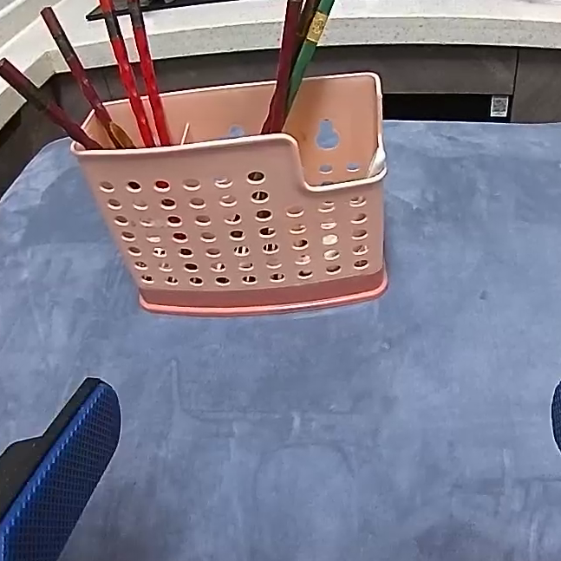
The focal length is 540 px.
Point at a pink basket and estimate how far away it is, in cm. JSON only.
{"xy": [220, 220], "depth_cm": 31.9}
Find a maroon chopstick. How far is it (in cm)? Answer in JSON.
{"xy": [9, 72], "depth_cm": 22.5}
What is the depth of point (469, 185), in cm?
46.5
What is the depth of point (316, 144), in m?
0.356
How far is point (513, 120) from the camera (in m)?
0.748
